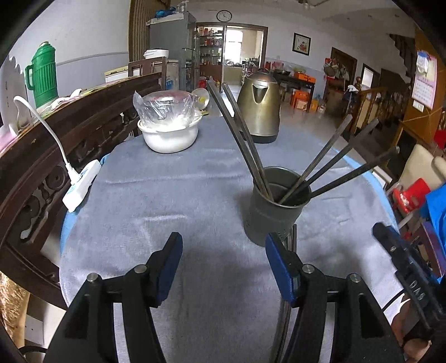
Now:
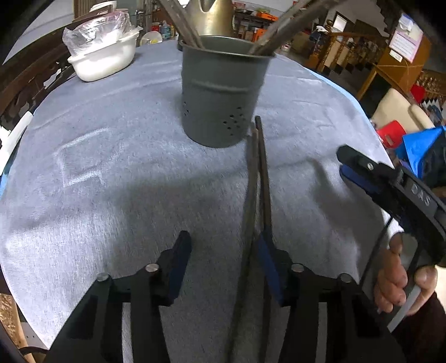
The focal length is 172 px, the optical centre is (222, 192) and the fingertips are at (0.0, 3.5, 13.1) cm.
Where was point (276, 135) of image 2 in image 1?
[306, 236]
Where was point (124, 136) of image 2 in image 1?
[201, 228]
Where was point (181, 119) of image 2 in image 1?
[242, 222]
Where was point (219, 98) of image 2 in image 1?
[273, 224]
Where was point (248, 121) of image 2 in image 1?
[288, 230]
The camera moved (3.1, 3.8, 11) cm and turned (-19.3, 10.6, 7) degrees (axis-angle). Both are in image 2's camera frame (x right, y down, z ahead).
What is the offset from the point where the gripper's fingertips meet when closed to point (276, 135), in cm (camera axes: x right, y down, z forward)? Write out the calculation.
In image 1: (306, 236)
Lens distortion: too large to triangulate
Estimated depth ≈ 21.4 cm
Right of the camera ≈ 7.3 cm
Down from the camera ≈ -7.7 cm
From the fingertips = (right, down, depth) - fingertips = (7.3, -7.7, 21.4) - (0.0, 3.5, 13.1) = (7.3, -11.2, 8.3) cm
Would the fingertips close on that exact spot? no
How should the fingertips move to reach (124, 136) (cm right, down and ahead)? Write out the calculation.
In image 1: (201, 228)
Lens distortion: too large to triangulate
Estimated depth ≈ 17.8 cm
Right of the camera ≈ -12.0 cm
Down from the camera ≈ -6.8 cm
From the fingertips = (right, down, depth) - fingertips = (-12.0, -6.8, 17.8) - (0.0, 3.5, 13.1) = (-12.0, -10.3, 4.7) cm
Would the fingertips close on that exact spot? no
